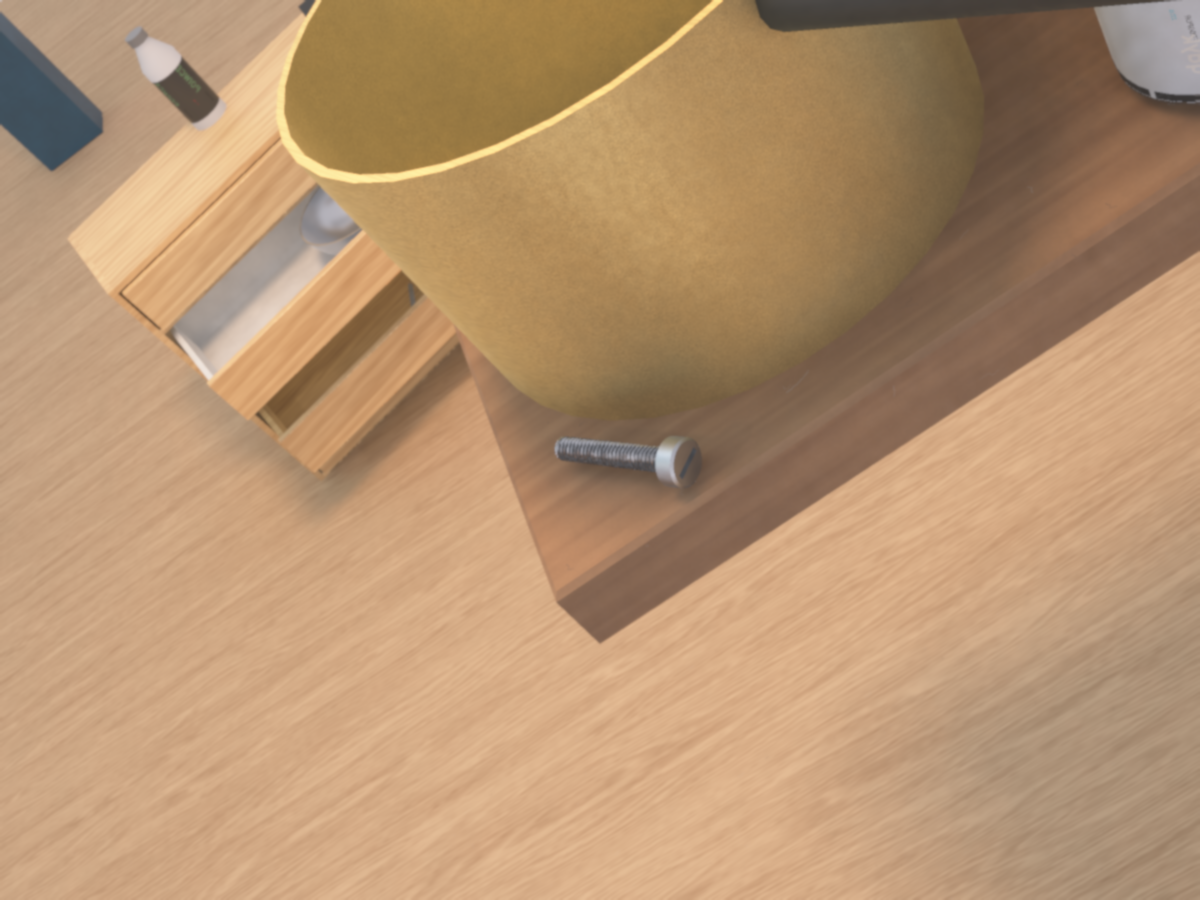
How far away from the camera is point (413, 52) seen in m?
0.517

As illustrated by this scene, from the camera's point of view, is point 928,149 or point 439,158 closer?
point 928,149

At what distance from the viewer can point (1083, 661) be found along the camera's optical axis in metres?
1.371

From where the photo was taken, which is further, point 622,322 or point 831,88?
point 622,322

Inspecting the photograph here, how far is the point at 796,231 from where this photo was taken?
0.400 metres

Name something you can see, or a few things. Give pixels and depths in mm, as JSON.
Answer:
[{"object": "bolt", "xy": [663, 461], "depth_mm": 416}]

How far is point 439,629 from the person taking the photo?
6.126 ft

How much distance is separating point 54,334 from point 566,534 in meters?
2.838

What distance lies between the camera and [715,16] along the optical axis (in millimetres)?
353

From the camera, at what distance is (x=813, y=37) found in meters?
0.372

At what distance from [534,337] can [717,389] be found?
0.190 ft

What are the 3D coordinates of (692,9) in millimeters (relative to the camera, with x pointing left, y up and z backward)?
(-36, 170, -551)

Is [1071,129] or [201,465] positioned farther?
[201,465]

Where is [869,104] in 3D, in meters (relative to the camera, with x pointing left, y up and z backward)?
(-0.075, 0.095, -0.394)

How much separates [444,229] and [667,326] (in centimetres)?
7.0

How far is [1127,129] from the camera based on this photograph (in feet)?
1.368

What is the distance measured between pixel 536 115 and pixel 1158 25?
0.247m

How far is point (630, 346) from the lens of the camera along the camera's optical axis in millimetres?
422
